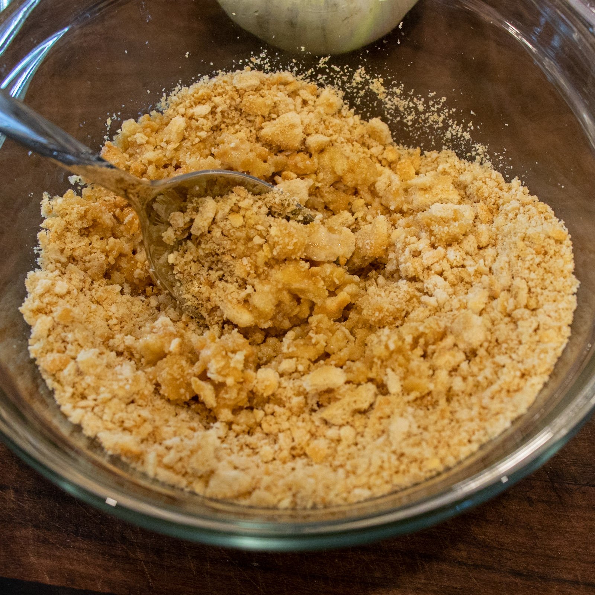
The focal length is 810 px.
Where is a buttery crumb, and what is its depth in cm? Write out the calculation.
Pixel: (300, 302)
Edges: (25, 302), (575, 306)
Size in the image = sqrt((575 - 25)^2 + (306 - 302)^2) = 550 px
Physical size ≈ 15.0 cm
Depth = focal length * physical size / size in the image = 810 * 15.0 / 550 = 22.1 cm
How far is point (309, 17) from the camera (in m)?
0.245
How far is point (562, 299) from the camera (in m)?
0.209
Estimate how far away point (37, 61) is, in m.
0.242
